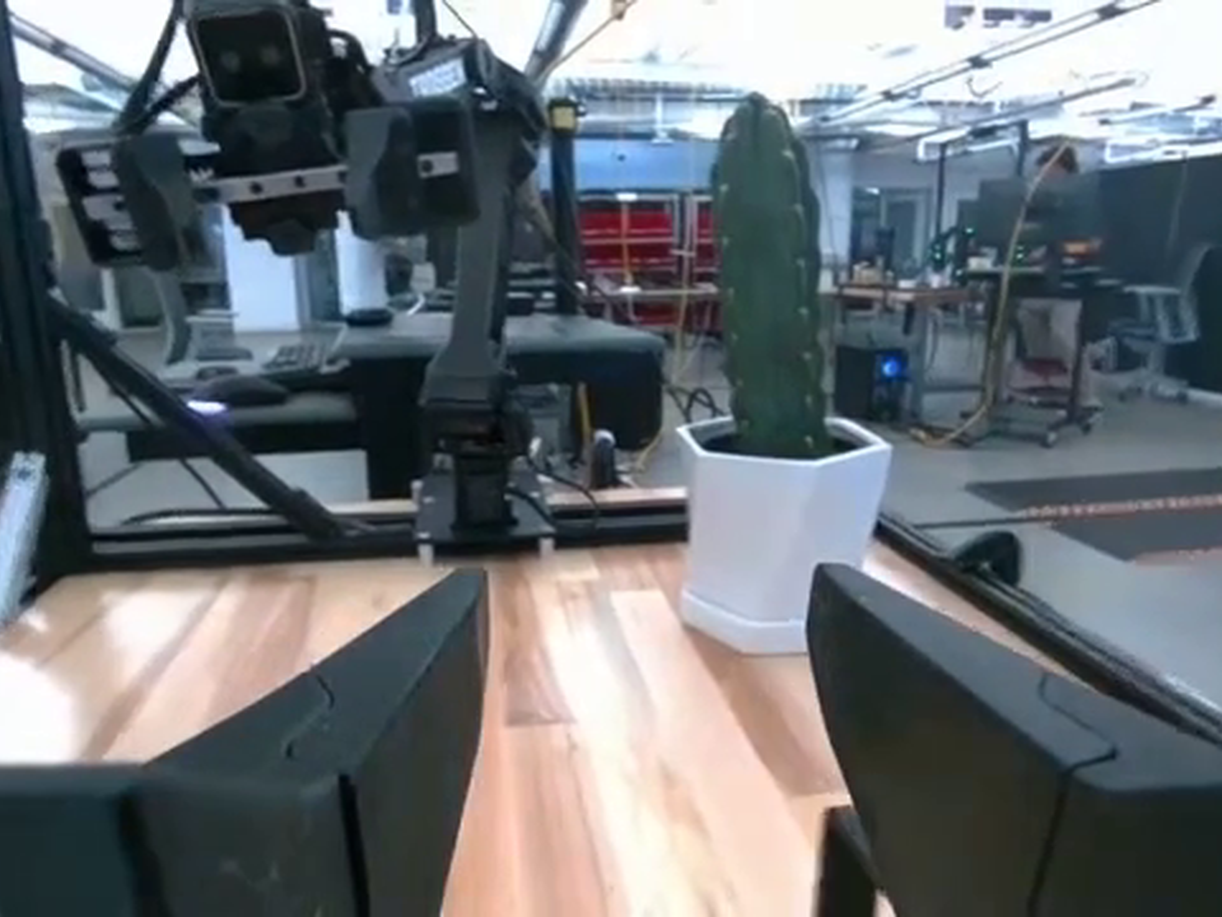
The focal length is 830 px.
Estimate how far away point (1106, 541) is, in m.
3.062
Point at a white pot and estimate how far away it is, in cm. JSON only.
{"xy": [782, 513], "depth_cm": 56.8}
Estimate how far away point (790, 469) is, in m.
0.560
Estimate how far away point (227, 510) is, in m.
0.857
